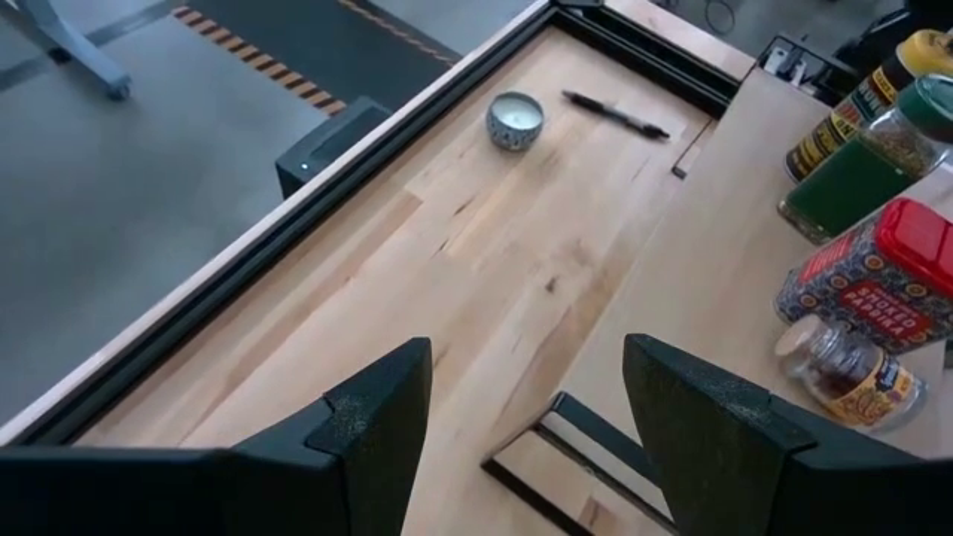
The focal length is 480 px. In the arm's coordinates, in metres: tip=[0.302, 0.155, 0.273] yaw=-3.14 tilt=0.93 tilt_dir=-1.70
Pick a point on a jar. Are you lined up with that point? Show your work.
Jar: at (898, 149)
Going straight down, the gripper lands at: (429, 507)
Offset right in the picture ≈ 0.248 m
Offset up in the picture ≈ 0.169 m
Picture right, in the arm's axes = (cos(yaw), sin(yaw)) = (cos(-3.14), sin(-3.14)) = (-1.000, -0.002)
Picture up, in the arm's axes = (-sin(yaw), cos(yaw)) = (0.002, -1.000)
Move = offset right × picture right + offset up × picture up = 0.248 × (-1.000, -0.002) + 0.169 × (0.002, -1.000) = (-0.248, -0.169) m
Goal = tip + move = (0.302, 0.155) + (-0.248, -0.169) = (0.054, -0.014) m
Distance to move = √((-0.248)² + (-0.169)²) = 0.300 m
Lined up (within 0.02 m)? 0.300 ≥ 0.02, so no
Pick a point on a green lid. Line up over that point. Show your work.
Green lid: at (925, 101)
Going straight down, the gripper lands at: (429, 507)
Offset right in the picture ≈ 0.243 m
Offset up in the picture ≈ 0.177 m
Picture right, in the arm's axes = (cos(yaw), sin(yaw)) = (cos(-3.14), sin(-3.14)) = (-1.000, -0.002)
Picture up, in the arm's axes = (-sin(yaw), cos(yaw)) = (0.002, -1.000)
Move = offset right × picture right + offset up × picture up = 0.243 × (-1.000, -0.002) + 0.177 × (0.002, -1.000) = (-0.243, -0.177) m
Goal = tip + move = (0.302, 0.155) + (-0.243, -0.177) = (0.059, -0.022) m
Distance to move = √((-0.243)² + (-0.177)²) = 0.301 m
Already lined up (within 0.02 m)? 0.301 ≥ 0.02, so no
